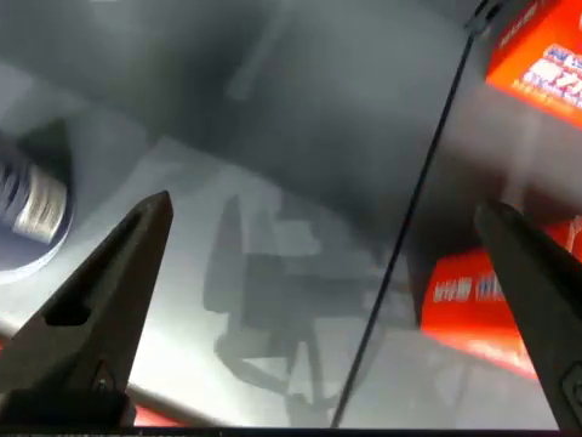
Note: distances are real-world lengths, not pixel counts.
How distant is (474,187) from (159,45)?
0.761 feet

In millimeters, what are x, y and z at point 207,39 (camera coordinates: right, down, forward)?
(-57, -123, 272)

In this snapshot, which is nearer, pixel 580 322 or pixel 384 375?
pixel 580 322

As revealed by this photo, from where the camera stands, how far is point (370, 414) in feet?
0.711

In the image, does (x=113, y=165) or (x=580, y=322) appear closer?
(x=580, y=322)

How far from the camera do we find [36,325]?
0.245ft

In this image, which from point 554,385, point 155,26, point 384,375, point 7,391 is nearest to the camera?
point 7,391

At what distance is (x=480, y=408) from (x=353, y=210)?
0.136m

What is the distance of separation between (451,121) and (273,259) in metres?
0.160

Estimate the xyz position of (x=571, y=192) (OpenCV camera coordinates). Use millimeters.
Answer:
(195, -18, 270)

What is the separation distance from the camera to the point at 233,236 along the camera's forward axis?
0.236m

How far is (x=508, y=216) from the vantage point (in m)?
0.109

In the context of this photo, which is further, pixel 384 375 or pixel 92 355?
pixel 384 375

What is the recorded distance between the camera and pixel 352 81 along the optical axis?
28.0 cm

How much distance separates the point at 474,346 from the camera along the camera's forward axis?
0.227m

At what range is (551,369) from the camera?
8.7cm

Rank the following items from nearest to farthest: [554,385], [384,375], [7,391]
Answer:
[7,391], [554,385], [384,375]

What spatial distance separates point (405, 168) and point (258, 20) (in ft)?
0.488

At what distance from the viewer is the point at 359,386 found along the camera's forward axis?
8.67 inches

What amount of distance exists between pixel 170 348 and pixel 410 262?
0.488ft

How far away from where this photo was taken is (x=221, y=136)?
253 millimetres

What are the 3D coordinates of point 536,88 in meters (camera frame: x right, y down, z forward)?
(0.172, -0.091, 0.271)

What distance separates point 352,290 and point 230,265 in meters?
0.073
